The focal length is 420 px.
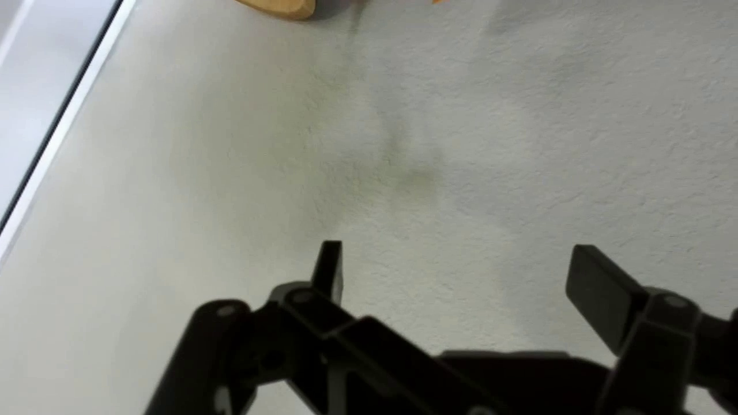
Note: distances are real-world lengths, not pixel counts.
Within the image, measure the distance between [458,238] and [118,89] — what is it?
70.9 centimetres

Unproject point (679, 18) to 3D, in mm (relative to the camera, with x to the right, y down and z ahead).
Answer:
(216, -134, 296)

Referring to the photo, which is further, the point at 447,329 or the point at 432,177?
the point at 432,177

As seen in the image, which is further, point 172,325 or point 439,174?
point 172,325

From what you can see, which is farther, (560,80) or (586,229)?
(560,80)

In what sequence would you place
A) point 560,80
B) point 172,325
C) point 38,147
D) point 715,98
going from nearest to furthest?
point 715,98 → point 560,80 → point 172,325 → point 38,147

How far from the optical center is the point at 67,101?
85.9 centimetres

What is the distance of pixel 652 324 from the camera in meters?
0.097

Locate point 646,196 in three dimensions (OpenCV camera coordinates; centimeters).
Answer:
(17.7, -0.8, 27.2)

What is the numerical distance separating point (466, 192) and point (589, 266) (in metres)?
0.197

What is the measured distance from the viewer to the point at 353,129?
1.383 feet

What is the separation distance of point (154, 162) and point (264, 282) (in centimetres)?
31.4

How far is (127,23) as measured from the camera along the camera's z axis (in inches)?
31.89

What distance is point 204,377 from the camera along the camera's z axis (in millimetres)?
84

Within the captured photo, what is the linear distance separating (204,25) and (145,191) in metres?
0.266

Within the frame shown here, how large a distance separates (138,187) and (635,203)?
2.049 feet

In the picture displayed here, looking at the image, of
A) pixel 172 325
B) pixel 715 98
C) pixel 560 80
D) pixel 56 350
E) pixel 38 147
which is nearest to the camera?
pixel 715 98

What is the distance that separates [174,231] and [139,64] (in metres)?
0.371

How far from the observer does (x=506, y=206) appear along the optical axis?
1.044 feet

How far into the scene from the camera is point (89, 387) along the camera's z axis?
0.560 metres

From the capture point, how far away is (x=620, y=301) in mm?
127

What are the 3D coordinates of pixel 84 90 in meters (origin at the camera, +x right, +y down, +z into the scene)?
(-0.569, -0.236, 0.841)

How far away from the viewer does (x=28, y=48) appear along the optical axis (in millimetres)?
788
